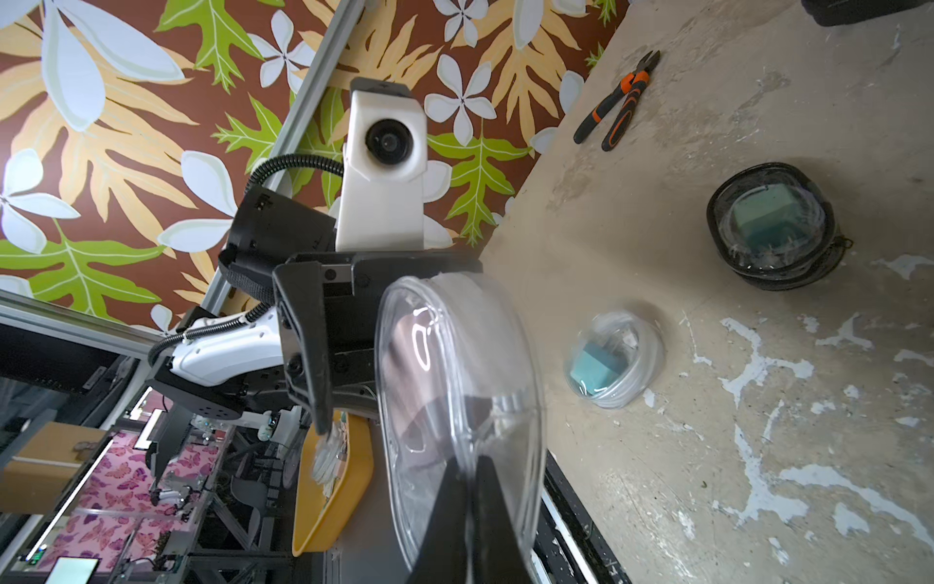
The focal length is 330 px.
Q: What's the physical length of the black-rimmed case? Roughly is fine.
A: Measured end to end, the black-rimmed case is approximately 107 millimetres.
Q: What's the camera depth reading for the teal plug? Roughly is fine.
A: The depth of the teal plug is 357 millimetres.
